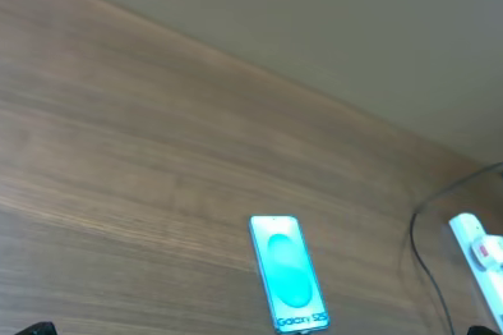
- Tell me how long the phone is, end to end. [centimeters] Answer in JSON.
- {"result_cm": 14.2}
